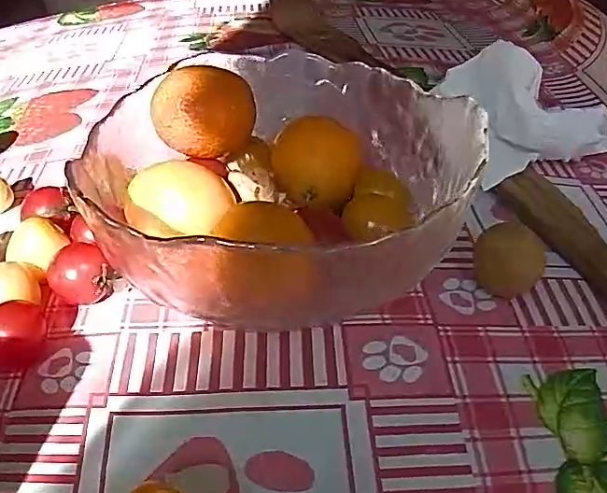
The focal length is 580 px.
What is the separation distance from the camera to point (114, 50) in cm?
39.1

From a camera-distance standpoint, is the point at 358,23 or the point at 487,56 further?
the point at 358,23

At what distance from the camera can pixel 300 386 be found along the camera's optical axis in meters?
0.155

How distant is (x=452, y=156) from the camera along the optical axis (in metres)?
0.187

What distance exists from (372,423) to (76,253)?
104 millimetres

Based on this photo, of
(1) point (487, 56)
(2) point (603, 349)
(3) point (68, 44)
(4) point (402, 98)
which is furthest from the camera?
(3) point (68, 44)

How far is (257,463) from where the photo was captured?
13.5 cm

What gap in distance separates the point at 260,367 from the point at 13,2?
11.298 ft

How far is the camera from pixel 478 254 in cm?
18.4

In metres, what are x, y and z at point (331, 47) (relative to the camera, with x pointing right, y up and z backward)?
(0.021, 0.133, -0.363)

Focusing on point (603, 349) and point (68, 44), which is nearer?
point (603, 349)

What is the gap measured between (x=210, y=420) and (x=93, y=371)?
40mm

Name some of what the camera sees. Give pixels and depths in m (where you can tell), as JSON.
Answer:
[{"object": "rippled clear glass bowl", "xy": [422, 158]}, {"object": "crumpled white tissue", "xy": [527, 111], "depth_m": 0.231}]

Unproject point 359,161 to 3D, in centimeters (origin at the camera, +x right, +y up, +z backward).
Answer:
(2.0, 3.1, -20.3)

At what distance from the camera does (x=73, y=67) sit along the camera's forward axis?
372mm

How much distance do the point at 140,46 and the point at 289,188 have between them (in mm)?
262

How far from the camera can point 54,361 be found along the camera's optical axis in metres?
0.160

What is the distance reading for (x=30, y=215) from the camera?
197mm
